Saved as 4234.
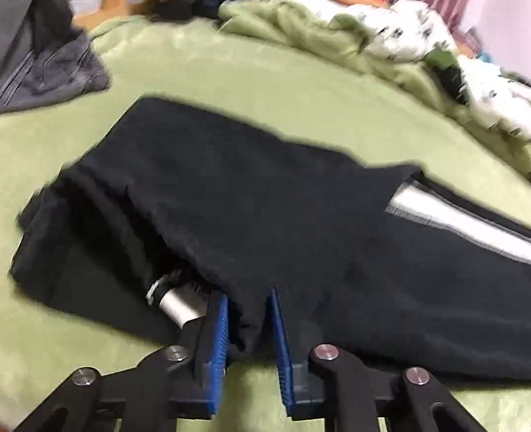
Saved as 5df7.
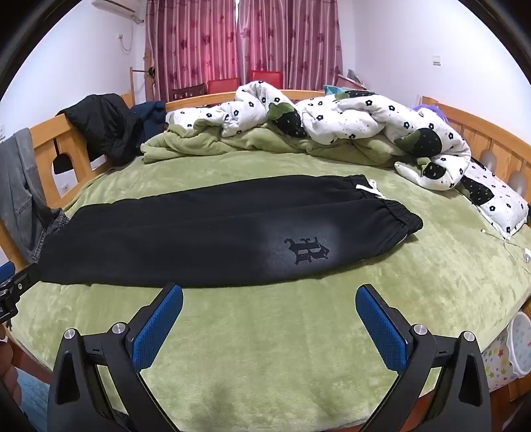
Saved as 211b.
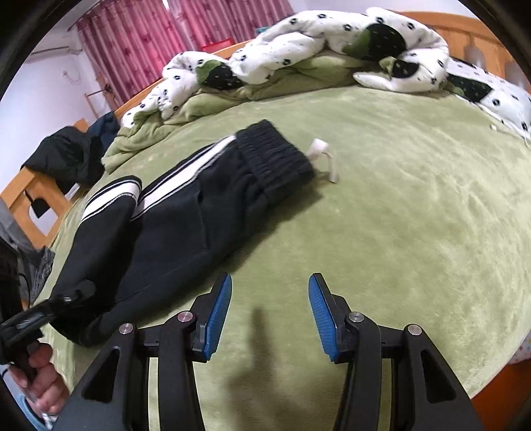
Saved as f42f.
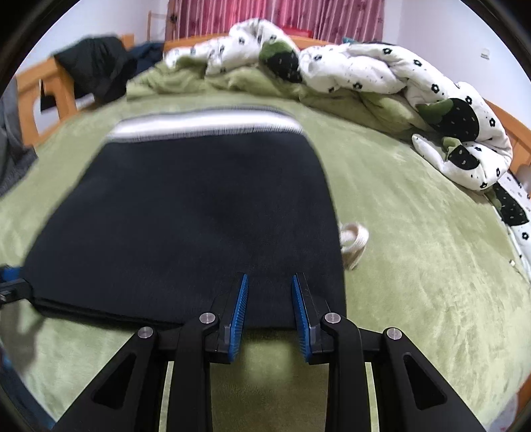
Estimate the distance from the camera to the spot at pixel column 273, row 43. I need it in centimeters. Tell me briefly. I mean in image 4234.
I'd estimate 74.6 cm.

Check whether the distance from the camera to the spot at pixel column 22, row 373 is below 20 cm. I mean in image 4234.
yep

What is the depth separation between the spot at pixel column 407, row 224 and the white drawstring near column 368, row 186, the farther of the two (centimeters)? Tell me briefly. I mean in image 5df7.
That's about 14.8 cm.

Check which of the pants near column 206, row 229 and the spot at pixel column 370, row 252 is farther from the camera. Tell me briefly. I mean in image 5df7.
The pants near column 206, row 229 are farther.

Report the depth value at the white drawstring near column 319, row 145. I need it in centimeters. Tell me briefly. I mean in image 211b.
19.8 cm.

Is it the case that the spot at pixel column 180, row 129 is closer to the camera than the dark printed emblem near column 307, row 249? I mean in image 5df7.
nope

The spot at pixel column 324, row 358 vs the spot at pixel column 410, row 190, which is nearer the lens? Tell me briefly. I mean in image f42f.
Pretty sure it's the spot at pixel column 324, row 358.

